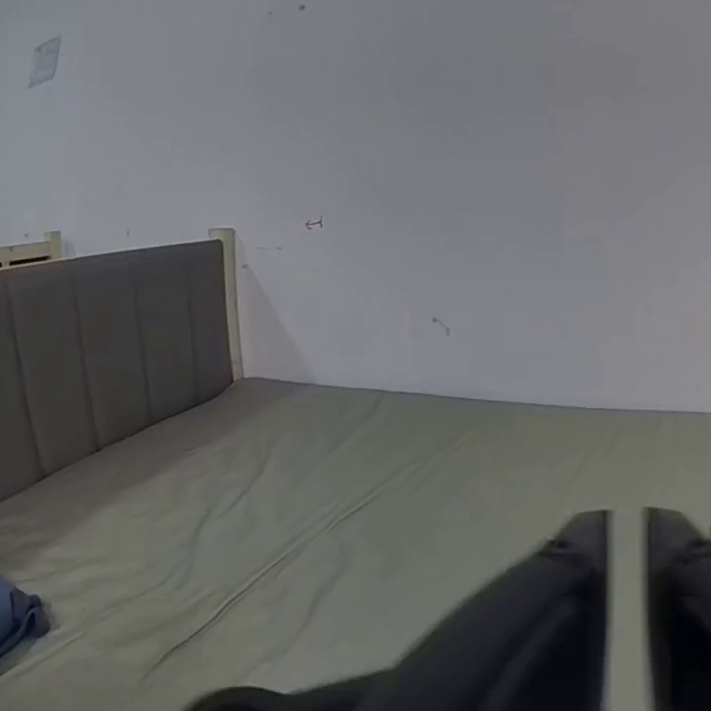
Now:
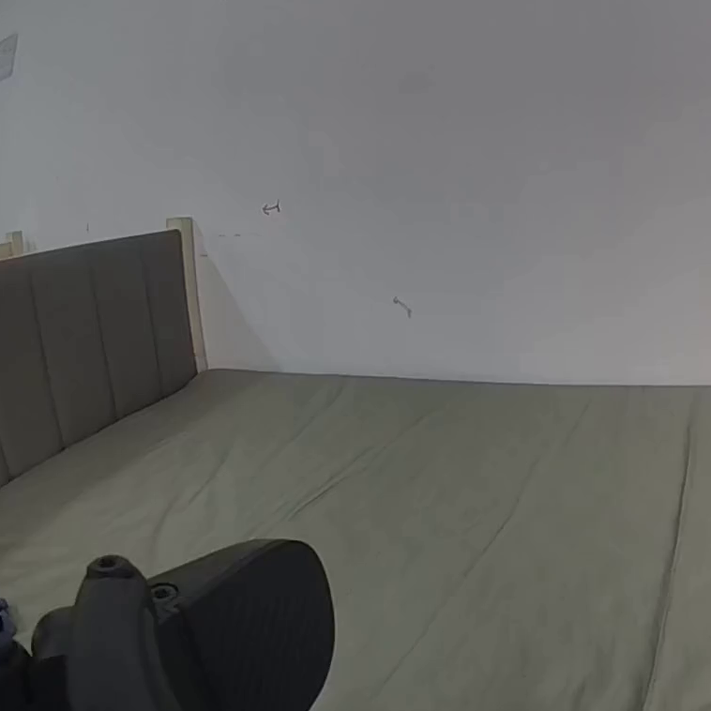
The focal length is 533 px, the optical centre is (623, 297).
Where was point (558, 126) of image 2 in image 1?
[600, 154]
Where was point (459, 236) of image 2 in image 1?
[499, 259]
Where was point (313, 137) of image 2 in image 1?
[358, 156]
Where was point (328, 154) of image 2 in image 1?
[372, 173]
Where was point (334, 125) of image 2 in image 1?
[379, 145]
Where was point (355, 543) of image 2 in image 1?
[395, 557]
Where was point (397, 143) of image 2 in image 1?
[441, 165]
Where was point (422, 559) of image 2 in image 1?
[460, 575]
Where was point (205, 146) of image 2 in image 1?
[249, 160]
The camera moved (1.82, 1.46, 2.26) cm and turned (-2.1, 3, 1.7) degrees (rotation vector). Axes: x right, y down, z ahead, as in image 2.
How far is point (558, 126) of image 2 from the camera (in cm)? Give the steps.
Match in image 1: (600, 154)
Lens distortion: small
Without the rotation = (600, 154) rotated by (2.1, -3, -1.7) degrees = (567, 133)
Disparity in x = 567 - 558 = 9 px, too small to triangulate
Depth by eye ≈ 106.9 cm
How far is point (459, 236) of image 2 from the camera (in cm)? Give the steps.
Match in image 1: (499, 259)
Lens distortion: small
Without the rotation = (499, 259) rotated by (2.1, -3, -1.7) degrees = (467, 243)
Disparity in x = 467 - 459 = 8 px, too small to triangulate
Depth by eye ≈ 110.2 cm
